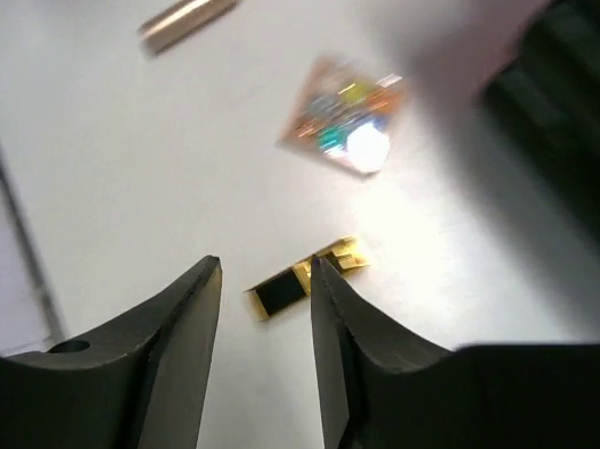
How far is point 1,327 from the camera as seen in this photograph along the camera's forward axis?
305mm

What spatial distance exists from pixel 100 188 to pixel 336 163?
17.4 centimetres

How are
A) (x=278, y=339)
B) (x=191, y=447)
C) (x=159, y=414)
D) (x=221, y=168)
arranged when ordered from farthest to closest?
1. (x=221, y=168)
2. (x=278, y=339)
3. (x=191, y=447)
4. (x=159, y=414)

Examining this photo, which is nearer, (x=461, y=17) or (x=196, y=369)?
(x=196, y=369)

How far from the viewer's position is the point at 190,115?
12.95 inches

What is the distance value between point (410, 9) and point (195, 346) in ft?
1.038

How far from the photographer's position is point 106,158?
0.327m

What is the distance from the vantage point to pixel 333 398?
88 millimetres

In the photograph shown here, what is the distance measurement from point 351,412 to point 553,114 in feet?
0.727

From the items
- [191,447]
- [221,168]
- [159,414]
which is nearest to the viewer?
[159,414]

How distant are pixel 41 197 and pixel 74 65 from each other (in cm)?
10.9

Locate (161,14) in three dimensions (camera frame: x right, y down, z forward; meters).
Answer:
(-0.106, -0.160, 0.331)

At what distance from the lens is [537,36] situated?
0.209m

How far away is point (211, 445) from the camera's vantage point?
28.4 centimetres

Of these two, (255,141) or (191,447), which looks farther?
(255,141)

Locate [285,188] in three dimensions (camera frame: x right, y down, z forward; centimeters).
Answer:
(-1.1, -2.6, 31.3)

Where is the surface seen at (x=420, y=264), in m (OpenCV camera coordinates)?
(0.079, 0.026, 0.297)

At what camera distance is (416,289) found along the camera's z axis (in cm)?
29.4

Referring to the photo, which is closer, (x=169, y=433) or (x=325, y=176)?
(x=169, y=433)

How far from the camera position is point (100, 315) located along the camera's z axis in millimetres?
305

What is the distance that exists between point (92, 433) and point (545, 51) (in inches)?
9.24

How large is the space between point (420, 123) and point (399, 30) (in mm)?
76

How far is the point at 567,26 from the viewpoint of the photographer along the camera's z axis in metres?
0.195
